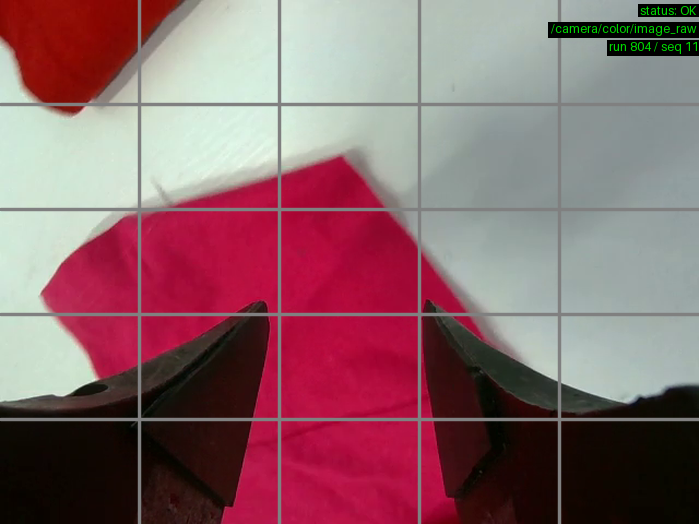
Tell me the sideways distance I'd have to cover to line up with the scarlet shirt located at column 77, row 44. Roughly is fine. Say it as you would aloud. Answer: left: eleven centimetres
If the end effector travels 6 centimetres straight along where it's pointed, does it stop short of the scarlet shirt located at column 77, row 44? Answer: yes
